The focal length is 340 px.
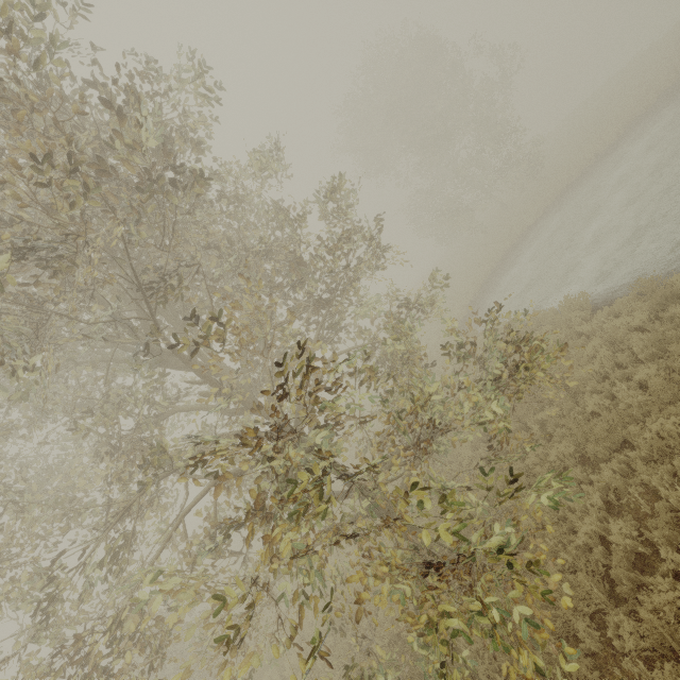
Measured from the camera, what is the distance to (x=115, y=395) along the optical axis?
270 inches

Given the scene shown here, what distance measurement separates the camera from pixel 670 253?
1077 cm

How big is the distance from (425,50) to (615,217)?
19.8 meters

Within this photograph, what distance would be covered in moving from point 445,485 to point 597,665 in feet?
11.1

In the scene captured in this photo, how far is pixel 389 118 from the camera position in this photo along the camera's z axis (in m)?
24.4

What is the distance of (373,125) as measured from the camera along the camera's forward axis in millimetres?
27594

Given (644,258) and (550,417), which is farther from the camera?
(644,258)

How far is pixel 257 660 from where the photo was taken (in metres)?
2.62

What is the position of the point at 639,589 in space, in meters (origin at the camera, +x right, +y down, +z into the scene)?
(4.91, 4.09, 5.58)

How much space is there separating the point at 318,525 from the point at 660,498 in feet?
22.1

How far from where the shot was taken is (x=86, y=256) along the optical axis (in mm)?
4719

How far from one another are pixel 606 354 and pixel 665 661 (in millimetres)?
6666

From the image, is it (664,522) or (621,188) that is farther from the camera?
(621,188)

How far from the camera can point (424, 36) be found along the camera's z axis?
81.7ft

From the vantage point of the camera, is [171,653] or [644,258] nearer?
[644,258]

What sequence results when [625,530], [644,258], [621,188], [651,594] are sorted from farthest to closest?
[621,188], [644,258], [625,530], [651,594]

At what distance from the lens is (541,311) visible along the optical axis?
13367 millimetres

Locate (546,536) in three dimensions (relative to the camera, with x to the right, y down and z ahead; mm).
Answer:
(4124, 3912, 6785)

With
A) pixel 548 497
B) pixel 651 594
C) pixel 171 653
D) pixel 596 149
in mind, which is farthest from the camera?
pixel 596 149

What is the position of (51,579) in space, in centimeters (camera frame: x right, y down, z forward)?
(-427, 354, 503)

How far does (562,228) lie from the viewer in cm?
1905

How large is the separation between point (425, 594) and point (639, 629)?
374 centimetres
